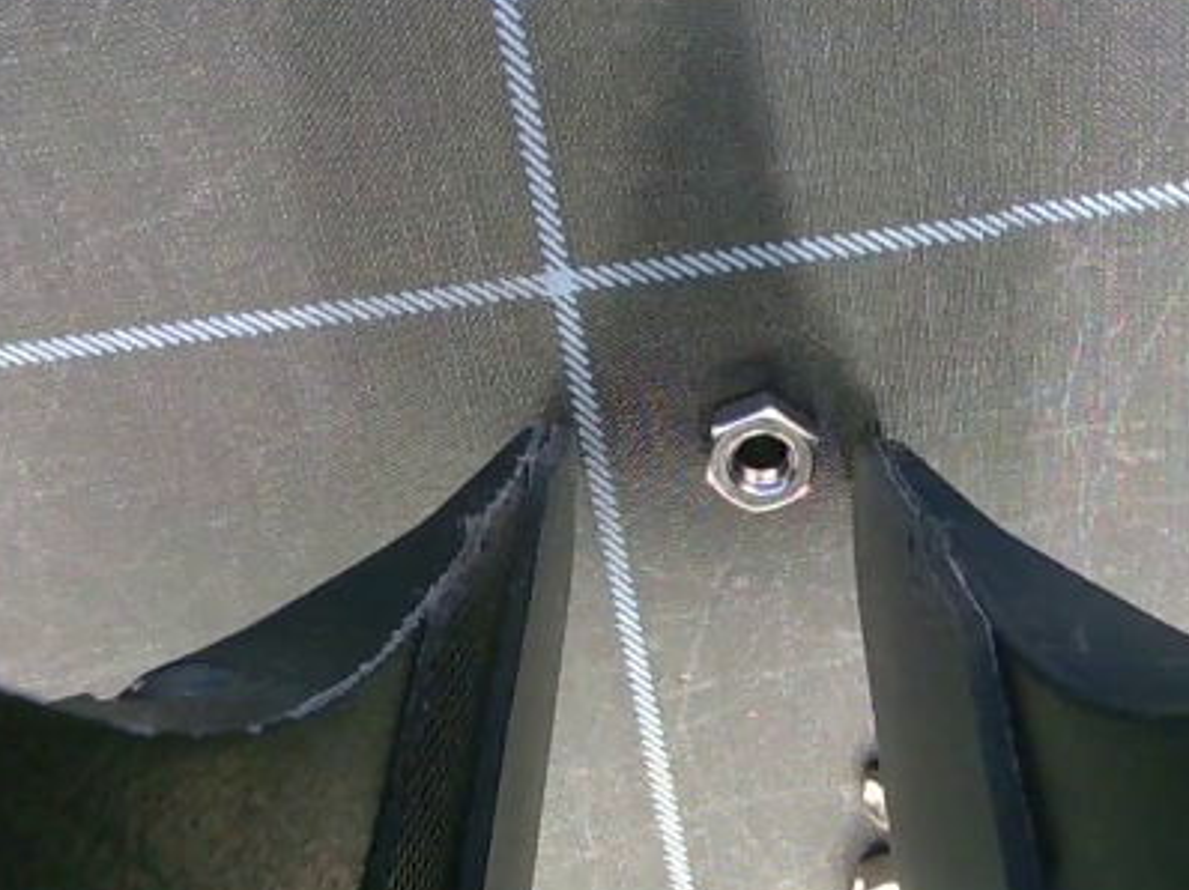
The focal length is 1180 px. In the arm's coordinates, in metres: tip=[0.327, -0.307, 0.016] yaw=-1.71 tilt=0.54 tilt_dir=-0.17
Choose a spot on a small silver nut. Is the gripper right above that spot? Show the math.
Small silver nut: at (766, 440)
Where the gripper would land: (711, 454)
Gap right in the picture ≈ 0.008 m
Gap up in the picture ≈ 0.002 m
Picture right, in the arm's axes = (cos(yaw), sin(yaw)) = (cos(-1.71), sin(-1.71)) = (-0.139, -0.990)
Picture up, in the arm's axes = (-sin(yaw), cos(yaw)) = (0.990, -0.139)
Move = gap right · picture right + gap up · picture up = 0.008 · (-0.139, -0.990) + 0.002 · (0.990, -0.139) = (0.001, -0.008) m
New position = tip + move = (0.327, -0.307) + (0.001, -0.008) = (0.328, -0.315) m
Length of the move = √(0.001² + (-0.008)²) = 0.008 m
Lined up (within 0.02 m)? 0.008 < 0.02, so yes
